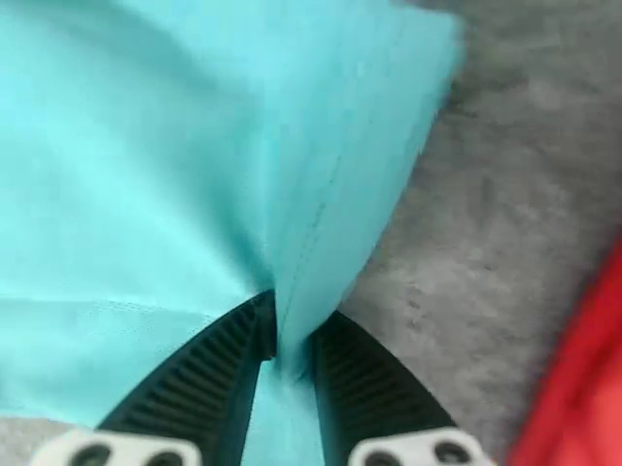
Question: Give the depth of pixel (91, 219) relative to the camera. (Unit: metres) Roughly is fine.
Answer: 0.12 metres

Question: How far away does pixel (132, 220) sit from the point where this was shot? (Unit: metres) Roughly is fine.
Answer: 0.12 metres

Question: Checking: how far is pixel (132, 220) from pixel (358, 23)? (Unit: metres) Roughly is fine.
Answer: 0.08 metres

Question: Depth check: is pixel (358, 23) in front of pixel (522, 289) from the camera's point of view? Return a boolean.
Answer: true

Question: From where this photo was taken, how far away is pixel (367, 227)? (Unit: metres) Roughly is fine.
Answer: 0.12 metres

